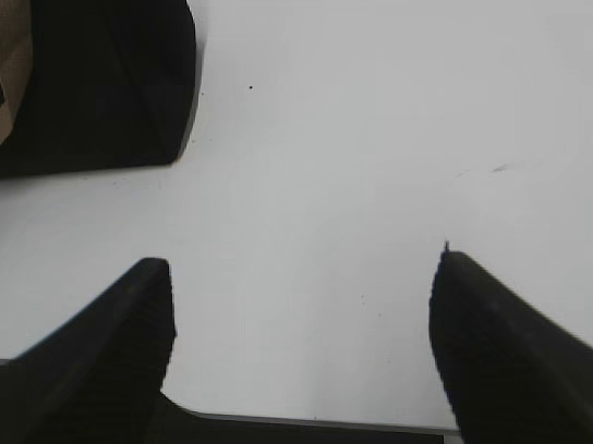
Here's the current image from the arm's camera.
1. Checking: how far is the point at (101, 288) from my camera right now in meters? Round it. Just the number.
0.37
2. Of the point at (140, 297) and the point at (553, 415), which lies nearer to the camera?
point at (553, 415)
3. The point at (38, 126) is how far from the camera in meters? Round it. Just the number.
0.38
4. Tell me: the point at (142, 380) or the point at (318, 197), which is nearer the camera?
point at (142, 380)
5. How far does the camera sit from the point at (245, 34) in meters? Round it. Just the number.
0.48
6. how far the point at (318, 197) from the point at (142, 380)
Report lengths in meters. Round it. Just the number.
0.29
